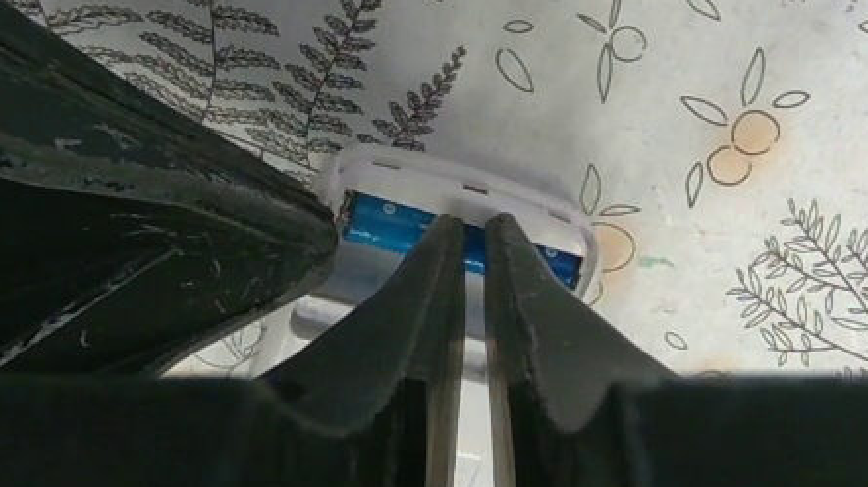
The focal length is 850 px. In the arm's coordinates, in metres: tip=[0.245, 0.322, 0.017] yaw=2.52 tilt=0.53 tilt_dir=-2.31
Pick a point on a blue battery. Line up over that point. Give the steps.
Blue battery: at (385, 226)
Going straight down, the gripper lands at: (471, 221)
Offset right in the image ~ -0.015 m
Offset up in the image ~ 0.003 m
Image right, in the arm's axes = (cos(yaw), sin(yaw)) = (cos(2.52), sin(2.52)) = (-0.813, 0.582)
Image up, in the arm's axes = (-sin(yaw), cos(yaw)) = (-0.582, -0.813)
Move = offset right * image right + offset up * image up = -0.015 * (-0.813, 0.582) + 0.003 * (-0.582, -0.813) = (0.010, -0.011) m
Target = tip + move = (0.245, 0.322) + (0.010, -0.011) = (0.255, 0.311) m
Length of the move = sqrt(0.010**2 + (-0.011)**2) = 0.015 m
Lined up before the move (within 0.02 m)? 0.015 < 0.02, so yes
